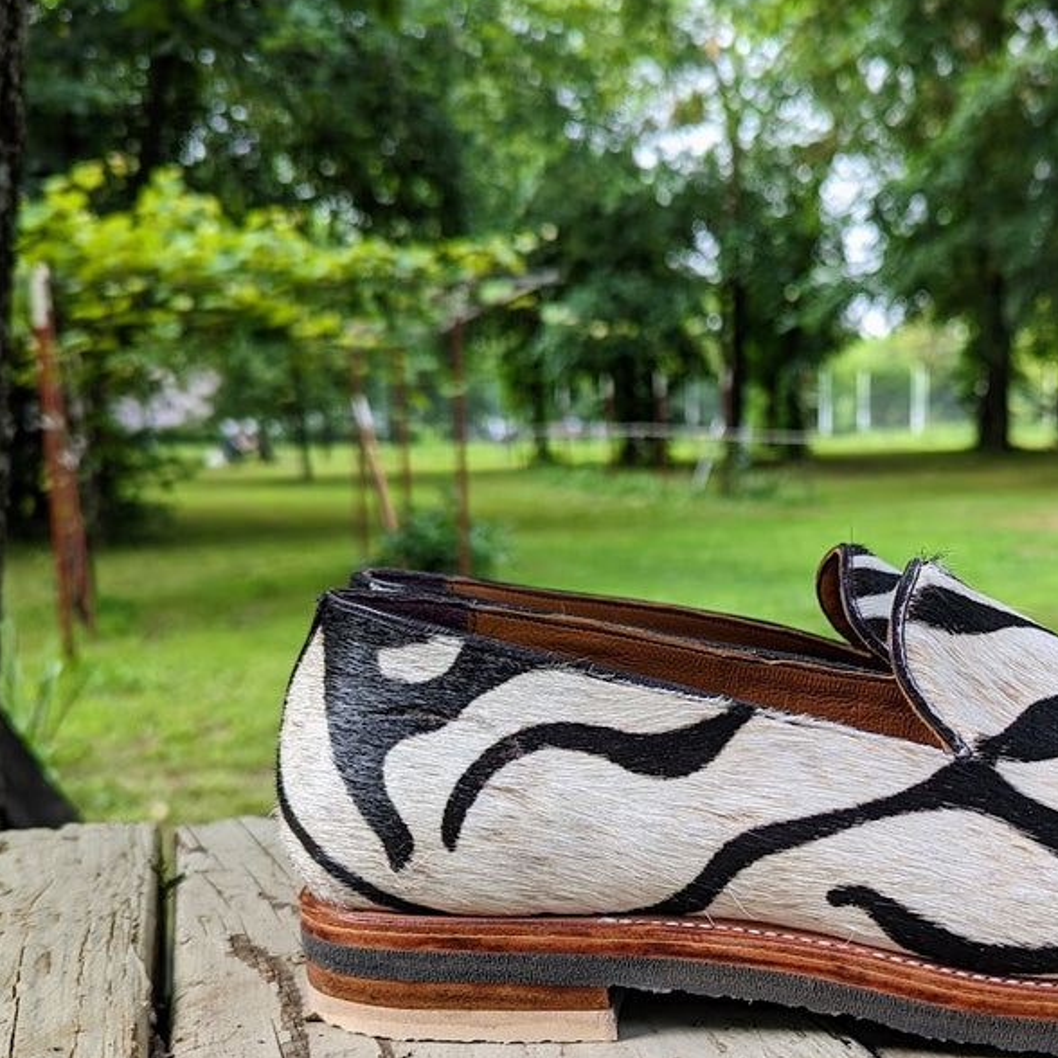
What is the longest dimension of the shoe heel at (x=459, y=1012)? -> ~69 mm
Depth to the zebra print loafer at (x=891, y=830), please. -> ~454 mm
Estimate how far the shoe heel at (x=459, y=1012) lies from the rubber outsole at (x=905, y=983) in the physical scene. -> ~101 mm
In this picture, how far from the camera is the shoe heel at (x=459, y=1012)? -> ~465 mm
